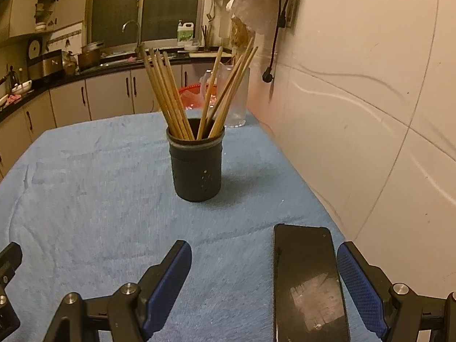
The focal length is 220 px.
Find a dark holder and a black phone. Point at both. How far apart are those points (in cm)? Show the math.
Dark holder: pixel (197, 160), depth ≈ 27.5 cm
Black phone: pixel (310, 320), depth ≈ 18.6 cm
Gap across the image ≈ 20.8 cm
Depth gap = 27.5 - 18.6 = 8.9 cm
Total distance = √(gap across the image² + depth gap²) = √(20.8² + 8.9²) = 22.6 cm
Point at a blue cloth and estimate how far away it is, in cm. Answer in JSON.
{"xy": [90, 203], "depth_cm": 27.2}
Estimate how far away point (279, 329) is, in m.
0.178
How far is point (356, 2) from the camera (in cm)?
29.8
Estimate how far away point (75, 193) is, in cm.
28.1
